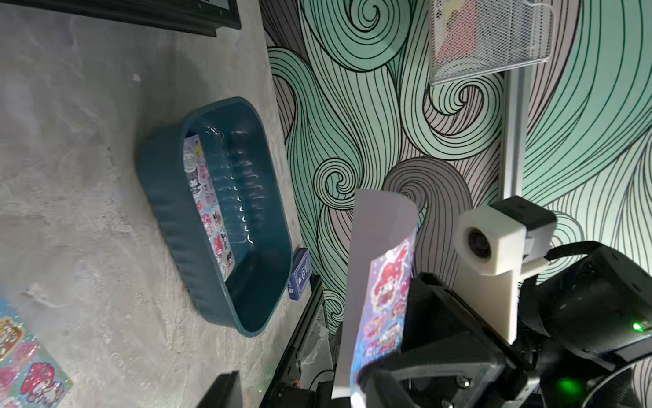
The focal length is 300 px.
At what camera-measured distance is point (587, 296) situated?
21.8 cm

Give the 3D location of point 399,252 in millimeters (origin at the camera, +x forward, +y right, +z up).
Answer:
(157, 38, -24)

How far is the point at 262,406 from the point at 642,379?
777 millimetres

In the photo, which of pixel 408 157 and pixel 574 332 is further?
pixel 408 157

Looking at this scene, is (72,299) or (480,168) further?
(480,168)

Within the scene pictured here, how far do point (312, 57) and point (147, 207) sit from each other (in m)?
0.447

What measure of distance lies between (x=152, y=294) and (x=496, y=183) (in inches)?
23.86

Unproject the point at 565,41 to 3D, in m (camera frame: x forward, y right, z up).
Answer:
(0.506, 0.375, 0.238)

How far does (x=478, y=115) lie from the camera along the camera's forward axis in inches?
22.43

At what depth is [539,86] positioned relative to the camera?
1.750 feet

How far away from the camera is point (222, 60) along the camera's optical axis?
1.340 feet

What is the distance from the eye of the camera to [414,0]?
0.534 m

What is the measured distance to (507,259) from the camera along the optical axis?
0.632ft

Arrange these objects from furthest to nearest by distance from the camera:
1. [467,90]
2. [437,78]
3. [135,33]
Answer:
[467,90] → [437,78] → [135,33]

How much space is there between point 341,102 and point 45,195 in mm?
511

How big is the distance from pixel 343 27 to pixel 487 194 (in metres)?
0.409

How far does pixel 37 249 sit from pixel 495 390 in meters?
0.328

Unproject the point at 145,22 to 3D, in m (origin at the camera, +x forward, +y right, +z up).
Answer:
(0.278, -0.174, 0.163)

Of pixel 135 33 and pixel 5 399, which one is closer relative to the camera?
pixel 5 399

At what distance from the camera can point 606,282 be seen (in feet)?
0.693

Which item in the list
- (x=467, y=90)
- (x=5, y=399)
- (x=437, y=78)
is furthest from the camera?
(x=467, y=90)

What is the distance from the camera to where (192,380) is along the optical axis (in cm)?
31.9

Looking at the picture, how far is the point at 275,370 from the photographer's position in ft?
1.660
